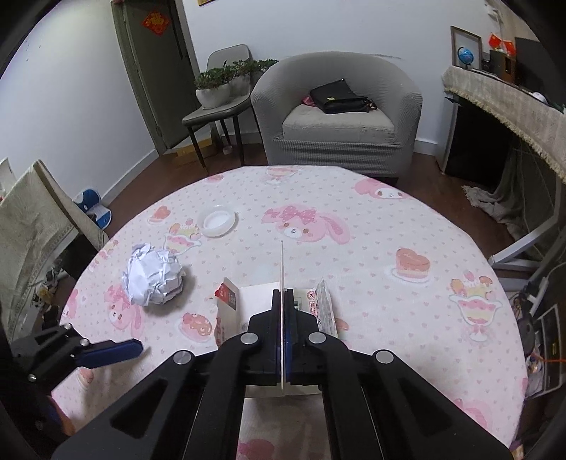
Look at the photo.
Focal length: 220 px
round table position in the image = 407,219
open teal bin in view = 0
pixel of the grey armchair = 340,117
depth to the spot at pixel 216,101 = 1077 millimeters
crumpled white paper ball in frame = 1
